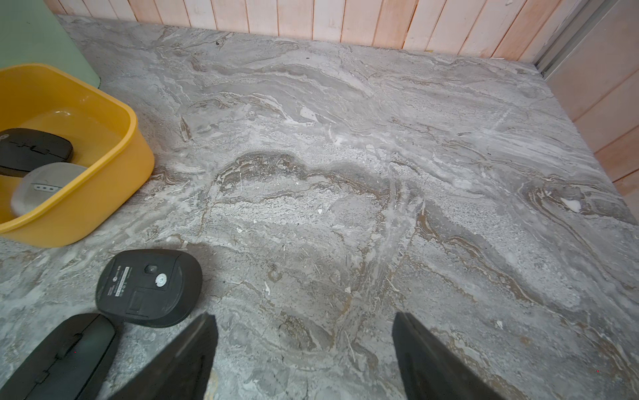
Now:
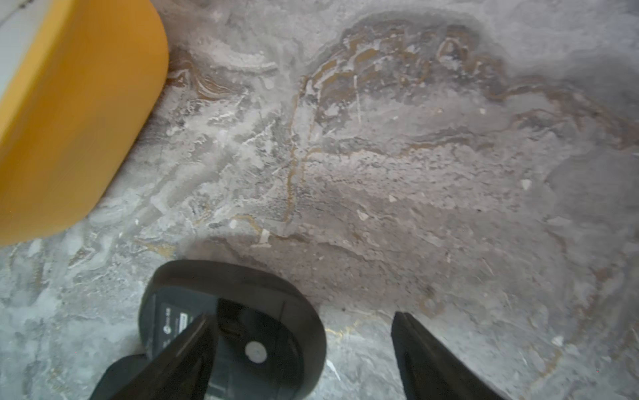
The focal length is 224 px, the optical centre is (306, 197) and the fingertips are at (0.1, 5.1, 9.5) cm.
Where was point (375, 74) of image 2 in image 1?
[249, 172]
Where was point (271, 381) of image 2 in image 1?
[165, 296]
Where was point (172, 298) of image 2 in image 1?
[123, 261]
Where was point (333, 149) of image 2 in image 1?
[227, 201]
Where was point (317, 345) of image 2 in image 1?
[196, 278]
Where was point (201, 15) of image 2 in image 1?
[175, 154]
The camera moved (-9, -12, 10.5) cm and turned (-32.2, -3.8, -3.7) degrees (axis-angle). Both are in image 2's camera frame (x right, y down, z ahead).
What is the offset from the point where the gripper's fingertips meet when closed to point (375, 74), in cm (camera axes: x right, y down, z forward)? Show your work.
Same point in image 1: (249, 172)
Lens distortion: small
Without the rotation = (249, 172) rotated by (32.2, 3.8, 3.7) degrees = (259, 16)
Parallax in x = 259 - 375 = -116 px
Pixels from centre = 259 - 306 = -47 px
Depth = (focal length * move right - pixels from centre * move ahead) / parallax = (224 * (-9) - (-47) * 10.5) / (-116) = (-2016 - (-493.5)) / (-116) = -1522.5 / (-116) = 13.1 cm
Right of the camera ~ 4.1 cm
Down from the camera ~ -6.7 cm
From the fingertips = (right, down, depth) - fingertips = (4.1, -6.7, 13.1) - (0.1, 5.1, 9.5) = (4.0, -11.8, 3.6) cm
Between the fingers? no
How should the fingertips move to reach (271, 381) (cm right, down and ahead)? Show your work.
Same point in image 1: (165, 296)
Lens distortion: small
Without the rotation = (165, 296) rotated by (32.2, 3.8, 3.7) degrees = (192, 155)
Parallax in y = 155 - 381 = -226 px
Pixels from centre = 155 - 197 = -42 px
Depth = (focal length * move down - pixels from centre * move ahead) / parallax = (224 * (-12) - (-42) * 10.5) / (-226) = (-2688 - (-441)) / (-226) = -2247 / (-226) = 9.9 cm
Right of the camera ~ -1.6 cm
Down from the camera ~ 7.7 cm
From the fingertips = (right, down, depth) - fingertips = (-1.6, 7.7, 9.9) - (0.1, 5.1, 9.5) = (-1.7, 2.6, 0.4) cm
Between the fingers? no
